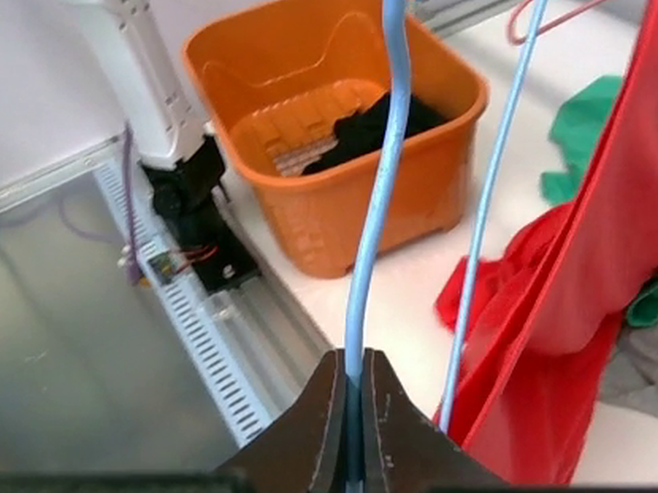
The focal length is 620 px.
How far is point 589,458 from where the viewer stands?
0.519m

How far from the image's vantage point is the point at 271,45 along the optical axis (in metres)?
0.883

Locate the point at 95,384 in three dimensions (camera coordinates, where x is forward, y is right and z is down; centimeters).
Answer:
(67.2, -25.2, 15.0)

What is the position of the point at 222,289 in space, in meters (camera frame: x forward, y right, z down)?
(0.726, -0.123, 0.051)

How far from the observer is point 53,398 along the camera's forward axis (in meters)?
0.669

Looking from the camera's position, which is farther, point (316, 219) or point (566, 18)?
point (566, 18)

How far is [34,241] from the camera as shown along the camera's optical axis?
2.823 feet

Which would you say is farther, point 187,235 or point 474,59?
point 474,59

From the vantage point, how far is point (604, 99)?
837 mm

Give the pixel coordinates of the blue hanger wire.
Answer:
(382, 202)

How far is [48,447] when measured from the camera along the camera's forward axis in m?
0.626

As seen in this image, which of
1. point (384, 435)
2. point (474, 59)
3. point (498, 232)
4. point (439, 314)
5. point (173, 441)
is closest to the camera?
point (384, 435)

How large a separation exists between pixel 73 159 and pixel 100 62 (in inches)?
16.02

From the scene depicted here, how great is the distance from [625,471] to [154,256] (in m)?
0.580

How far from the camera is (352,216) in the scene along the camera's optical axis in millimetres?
634

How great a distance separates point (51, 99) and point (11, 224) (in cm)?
18.7

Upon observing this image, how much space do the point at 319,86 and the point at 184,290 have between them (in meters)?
0.389

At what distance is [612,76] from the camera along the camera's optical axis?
0.886m
